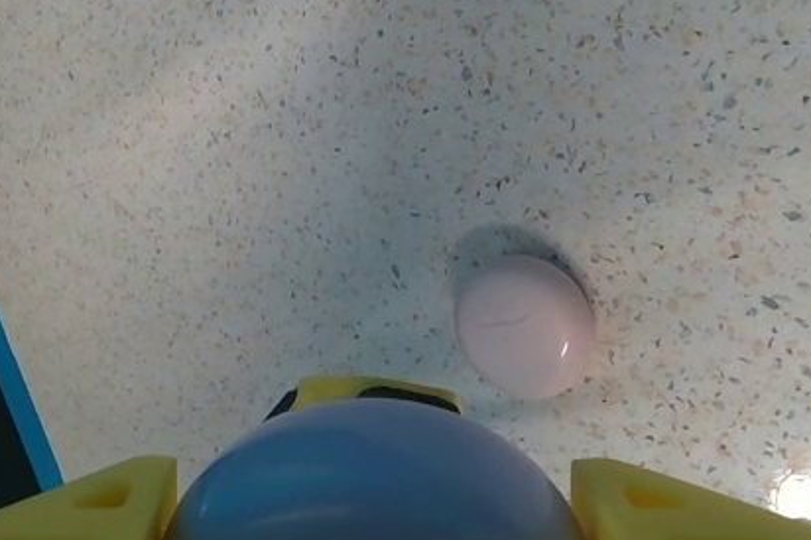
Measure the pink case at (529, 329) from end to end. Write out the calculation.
Real span ≈ 4.9 cm
Edges: (479, 268), (576, 385)
Apparent span = sqrt((576 - 479)^2 + (385 - 268)^2) = 152 px
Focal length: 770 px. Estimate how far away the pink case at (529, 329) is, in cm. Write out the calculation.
Distance = focal length * real span / apparent span = 770 * 4.9 / 152 = 24.8 cm
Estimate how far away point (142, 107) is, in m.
0.39
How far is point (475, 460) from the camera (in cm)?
7.8
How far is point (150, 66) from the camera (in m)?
0.38
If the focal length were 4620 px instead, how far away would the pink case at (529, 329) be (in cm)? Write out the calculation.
Distance = focal length * real span / apparent span = 4620 * 4.9 / 152 = 148.9 cm
